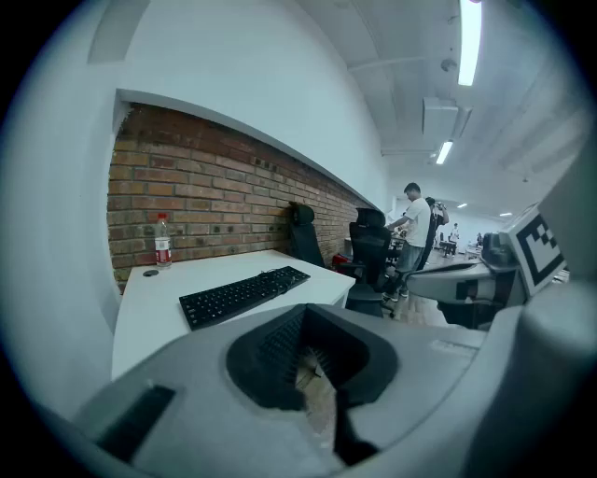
Depth estimate for the surface at (352, 159), please. (in m)
1.51

If I'm looking through this camera, how far away is the surface at (381, 289)? (in m)
1.21

How far back from the lens is the surface at (415, 234)? (in m)
1.46

please estimate depth for the surface at (359, 141)
(in m)
1.64

How much distance separates the camera from the surface at (335, 160)? (in m)
1.20

Would you say the surface at (426, 216) or the surface at (371, 173) is farther from the camera?
surface at (371, 173)

